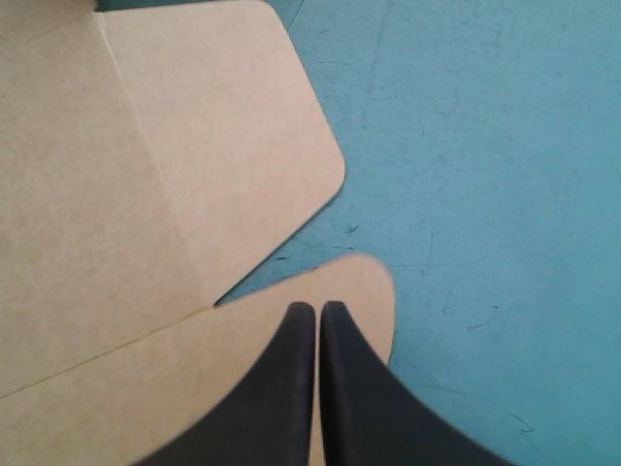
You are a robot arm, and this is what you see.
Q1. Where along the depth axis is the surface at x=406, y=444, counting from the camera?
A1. roughly 6.4 cm

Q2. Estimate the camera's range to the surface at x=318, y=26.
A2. roughly 30.1 cm

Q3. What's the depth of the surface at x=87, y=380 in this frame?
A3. roughly 22.8 cm

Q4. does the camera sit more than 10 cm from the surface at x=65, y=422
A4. yep

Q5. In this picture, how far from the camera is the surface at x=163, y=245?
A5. roughly 24.9 cm

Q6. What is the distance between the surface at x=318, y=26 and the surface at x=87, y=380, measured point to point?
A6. roughly 23.6 cm

